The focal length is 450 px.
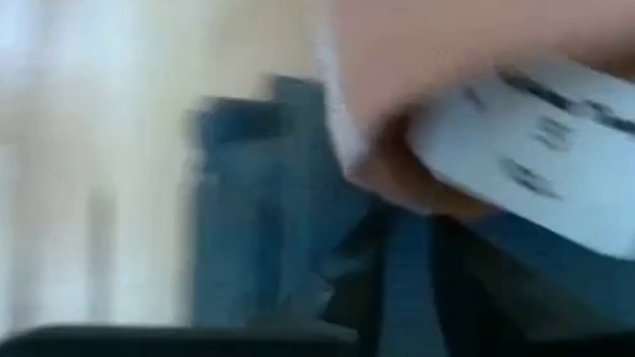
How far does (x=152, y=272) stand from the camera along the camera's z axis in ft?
0.517

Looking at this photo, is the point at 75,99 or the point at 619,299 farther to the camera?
the point at 75,99

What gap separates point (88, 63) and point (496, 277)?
160 millimetres

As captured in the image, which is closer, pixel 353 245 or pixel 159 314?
pixel 353 245

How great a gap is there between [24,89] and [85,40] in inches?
1.21

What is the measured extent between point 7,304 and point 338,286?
0.158 m

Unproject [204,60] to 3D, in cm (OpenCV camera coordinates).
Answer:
(-3.7, -4.0, 15.5)

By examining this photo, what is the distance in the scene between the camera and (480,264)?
2.96 inches

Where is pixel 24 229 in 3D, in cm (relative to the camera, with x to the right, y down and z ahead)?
(-10.5, 1.8, 17.6)

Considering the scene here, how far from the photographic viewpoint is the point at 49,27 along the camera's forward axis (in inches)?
7.02

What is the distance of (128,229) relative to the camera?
0.162 m

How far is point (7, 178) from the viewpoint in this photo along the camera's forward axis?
179mm

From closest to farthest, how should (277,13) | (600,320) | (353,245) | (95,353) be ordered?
(95,353) → (600,320) → (353,245) → (277,13)

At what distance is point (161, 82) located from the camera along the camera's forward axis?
16.0 centimetres

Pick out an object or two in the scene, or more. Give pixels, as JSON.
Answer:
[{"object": "pale care label", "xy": [556, 152]}]

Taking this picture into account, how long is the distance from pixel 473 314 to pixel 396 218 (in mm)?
53

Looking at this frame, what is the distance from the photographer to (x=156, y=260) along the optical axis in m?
0.157

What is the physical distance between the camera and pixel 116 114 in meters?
0.166
